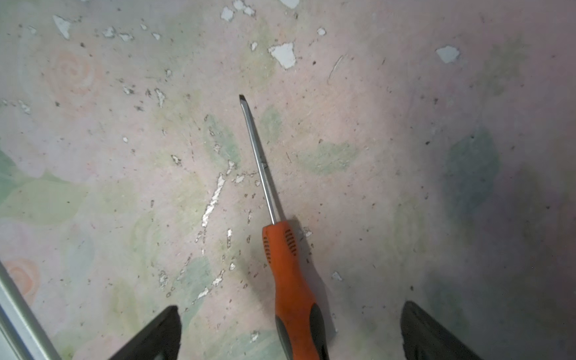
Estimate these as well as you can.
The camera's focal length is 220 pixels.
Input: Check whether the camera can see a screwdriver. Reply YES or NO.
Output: YES
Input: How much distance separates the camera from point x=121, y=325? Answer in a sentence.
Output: The image puts point x=121, y=325 at a depth of 0.142 m.
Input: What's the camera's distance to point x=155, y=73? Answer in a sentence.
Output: The estimated depth of point x=155, y=73 from the camera is 0.139 m.
